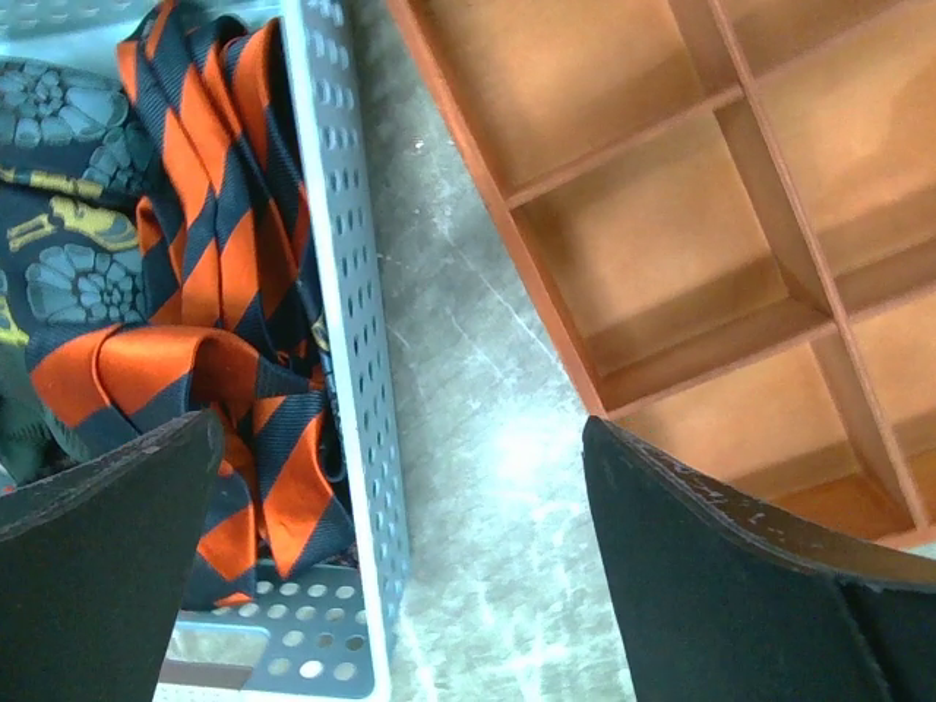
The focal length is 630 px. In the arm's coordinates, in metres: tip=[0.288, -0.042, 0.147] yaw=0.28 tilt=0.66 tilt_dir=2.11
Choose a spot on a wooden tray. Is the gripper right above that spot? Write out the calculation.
Wooden tray: pixel (756, 161)
Where the gripper would land: (474, 317)
Gap right in the image ≈ 0.102 m
Gap up in the image ≈ 0.066 m
Image right, in the arm's axes = (cos(yaw), sin(yaw)) = (cos(0.28), sin(0.28)) = (0.961, 0.276)
Image up, in the arm's axes = (-sin(yaw), cos(yaw)) = (-0.276, 0.961)
Move = gap right × image right + gap up × image up = 0.102 × (0.961, 0.276) + 0.066 × (-0.276, 0.961) = (0.080, 0.092) m
New position = tip + move = (0.288, -0.042) + (0.080, 0.092) = (0.368, 0.050) m
Length of the move = √(0.080² + 0.092²) = 0.122 m
Lined up (within 0.02 m)? 0.122 ≥ 0.02, so no
